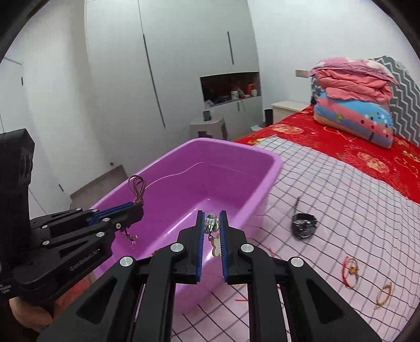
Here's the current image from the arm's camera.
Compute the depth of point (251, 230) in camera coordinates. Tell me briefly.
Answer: Along the camera's viewing axis, point (251, 230) is 0.299 m out.
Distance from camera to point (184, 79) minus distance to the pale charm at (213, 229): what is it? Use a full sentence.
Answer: The distance from the camera to point (184, 79) exceeds that to the pale charm at (213, 229) by 1.243 m.
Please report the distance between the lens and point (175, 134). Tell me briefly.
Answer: Point (175, 134) appears at a camera distance of 1.577 m.
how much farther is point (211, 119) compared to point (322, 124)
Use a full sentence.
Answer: Measured from the camera, point (211, 119) sits behind point (322, 124) by 0.481 m.
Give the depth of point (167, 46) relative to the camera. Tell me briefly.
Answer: The depth of point (167, 46) is 1.075 m.
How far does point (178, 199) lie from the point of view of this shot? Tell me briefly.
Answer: Along the camera's viewing axis, point (178, 199) is 0.420 m out.
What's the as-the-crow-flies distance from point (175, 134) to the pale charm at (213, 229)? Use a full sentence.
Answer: The distance of point (175, 134) from the pale charm at (213, 229) is about 1.587 m.
